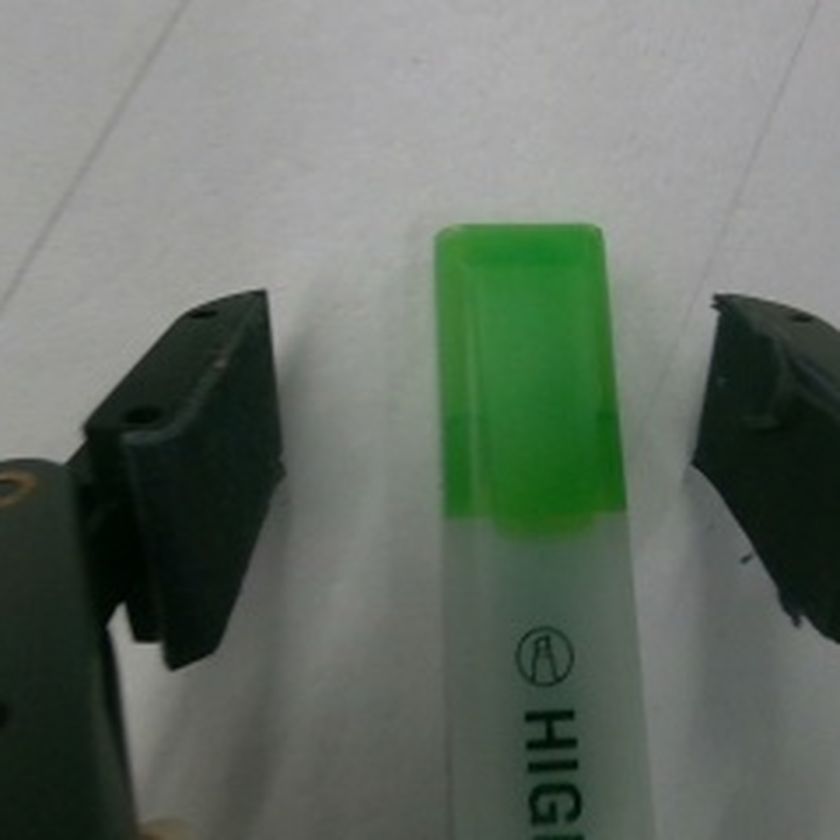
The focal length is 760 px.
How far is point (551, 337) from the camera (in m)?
0.10
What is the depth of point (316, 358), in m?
0.11
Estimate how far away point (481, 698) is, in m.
0.09
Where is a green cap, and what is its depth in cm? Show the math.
Location: (530, 428)
Edge pixels: (523, 226), (536, 534)
Size in pixels = √((536 − 523)² + (534 − 226)²) = 308 px
Physical size ≈ 4.0 cm
Distance from the camera = focal length × physical size / size in pixels = 760 × 4.0 / 308 = 9.9 cm
